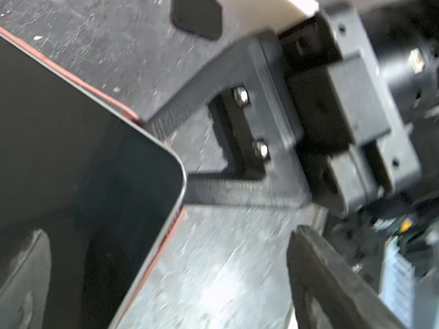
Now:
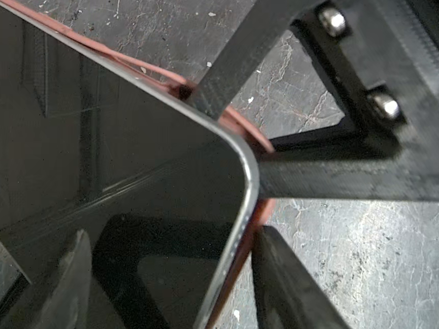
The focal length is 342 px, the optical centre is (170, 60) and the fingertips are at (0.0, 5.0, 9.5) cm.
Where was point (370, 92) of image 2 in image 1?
[254, 141]
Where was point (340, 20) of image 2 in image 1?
[245, 96]
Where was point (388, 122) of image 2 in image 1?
[261, 160]
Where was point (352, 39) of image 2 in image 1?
[250, 108]
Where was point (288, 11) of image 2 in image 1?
[218, 85]
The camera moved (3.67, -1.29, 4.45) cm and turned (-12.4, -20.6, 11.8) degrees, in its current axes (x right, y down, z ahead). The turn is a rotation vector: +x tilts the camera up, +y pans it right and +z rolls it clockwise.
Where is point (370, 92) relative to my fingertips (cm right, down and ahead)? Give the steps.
Same point in image 1: (254, 141)
Lens distortion: small, but non-square pixels can throw off triangulation
Depth by eye ≈ 7.8 cm
Right of the camera = (x - centre x) · depth / focal length = (370 - 170) · 7.8 / 342 = 4.6 cm
Down from the camera = (y - centre y) · depth / focal length = (92 - 60) · 7.8 / 342 = 0.7 cm
Offset = (right, down, depth) - fingertips = (4.6, 0.7, 7.8) - (0.0, 5.0, 9.5) = (4.6, -4.3, -1.7) cm
Is that point where the fingertips would close? no
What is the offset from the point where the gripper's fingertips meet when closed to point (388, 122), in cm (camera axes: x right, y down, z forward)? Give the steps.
Same point in image 1: (261, 160)
Lens distortion: small, but non-square pixels can throw off triangulation
Depth by eye ≈ 7.7 cm
Right of the camera = (x - centre x) · depth / focal length = (388 - 170) · 7.7 / 342 = 4.9 cm
Down from the camera = (y - centre y) · depth / focal length = (122 - 60) · 7.7 / 342 = 1.4 cm
Offset = (right, down, depth) - fingertips = (4.9, 1.4, 7.7) - (0.0, 5.0, 9.5) = (4.9, -3.6, -1.8) cm
Is that point where the fingertips would close? no
